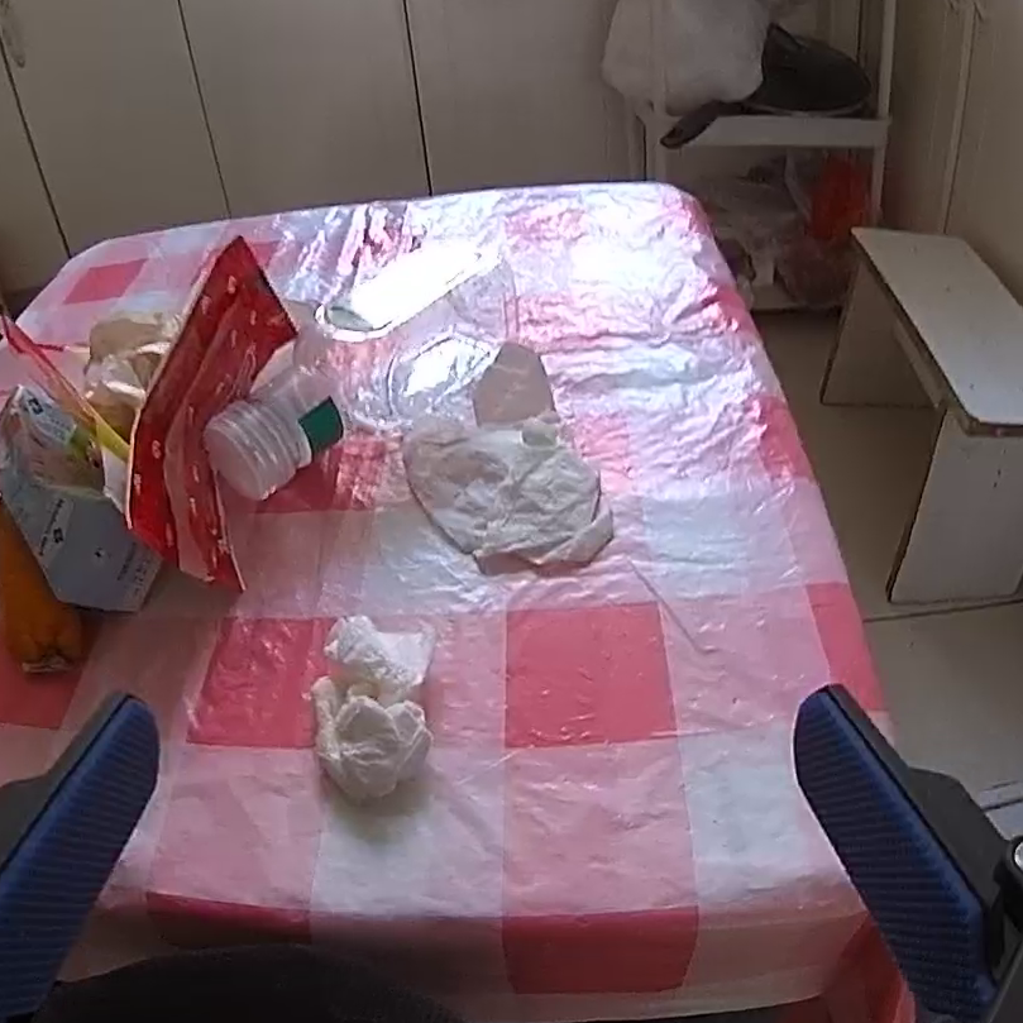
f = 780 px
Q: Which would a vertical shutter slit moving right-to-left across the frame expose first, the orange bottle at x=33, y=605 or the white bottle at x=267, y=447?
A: the white bottle
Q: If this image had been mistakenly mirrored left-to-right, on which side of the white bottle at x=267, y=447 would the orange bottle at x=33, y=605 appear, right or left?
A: right
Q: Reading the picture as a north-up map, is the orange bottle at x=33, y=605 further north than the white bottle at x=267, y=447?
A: no
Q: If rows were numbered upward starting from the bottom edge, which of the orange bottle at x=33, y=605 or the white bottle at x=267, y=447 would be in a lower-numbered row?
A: the orange bottle
